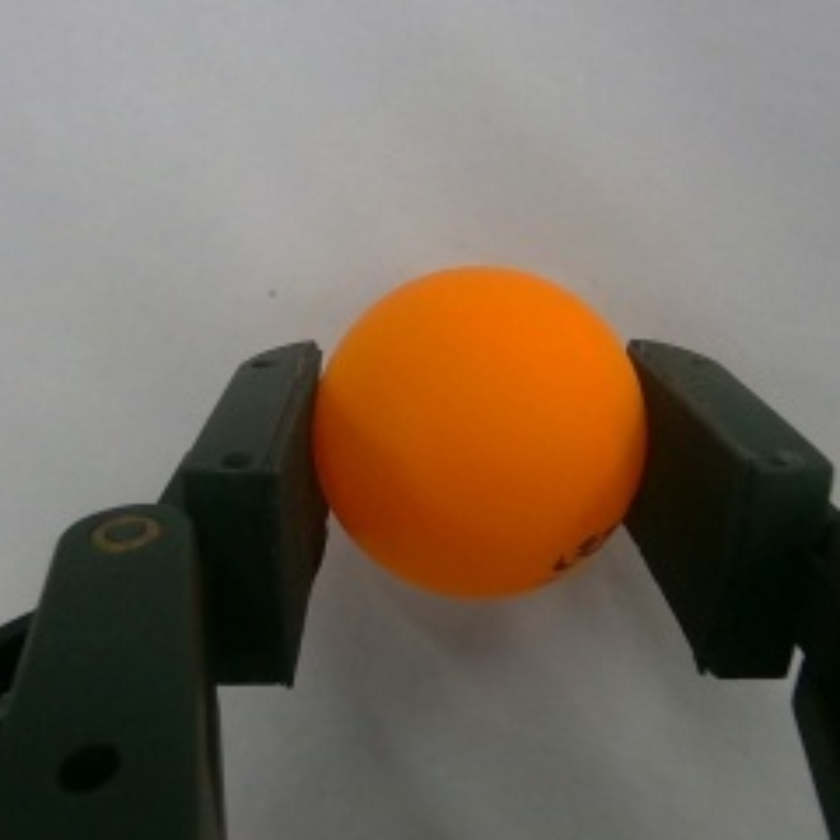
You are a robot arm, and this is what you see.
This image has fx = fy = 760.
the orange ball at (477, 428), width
1.6 inches
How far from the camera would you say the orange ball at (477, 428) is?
3.4 inches
